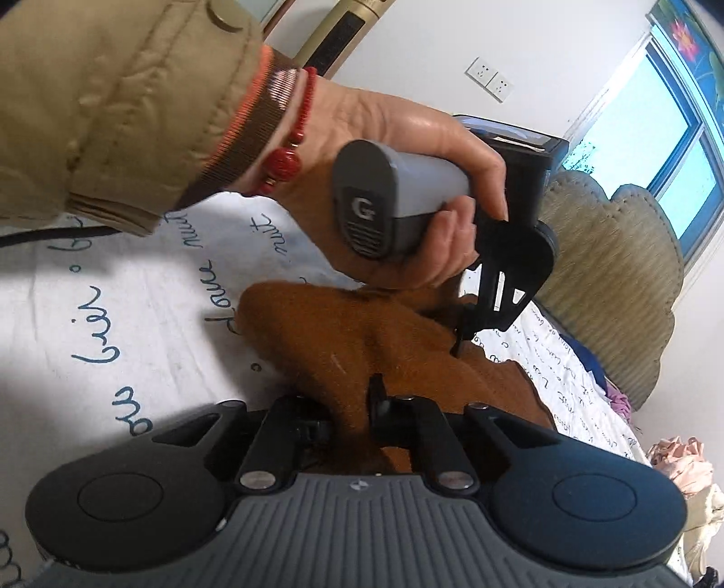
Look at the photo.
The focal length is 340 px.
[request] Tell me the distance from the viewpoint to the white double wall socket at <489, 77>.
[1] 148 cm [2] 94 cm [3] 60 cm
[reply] 2
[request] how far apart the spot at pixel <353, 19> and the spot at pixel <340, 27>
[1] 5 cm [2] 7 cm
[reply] 1
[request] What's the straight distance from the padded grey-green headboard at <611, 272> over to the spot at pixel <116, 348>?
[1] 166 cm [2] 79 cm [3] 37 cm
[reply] 1
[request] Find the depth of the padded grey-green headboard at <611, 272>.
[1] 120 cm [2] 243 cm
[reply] 1
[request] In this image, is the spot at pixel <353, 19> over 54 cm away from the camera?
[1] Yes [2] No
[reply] 1
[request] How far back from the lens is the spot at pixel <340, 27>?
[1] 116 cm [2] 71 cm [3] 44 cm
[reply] 2
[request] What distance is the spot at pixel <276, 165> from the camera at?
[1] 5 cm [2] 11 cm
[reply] 2
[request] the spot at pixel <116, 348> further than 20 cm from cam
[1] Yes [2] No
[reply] 2
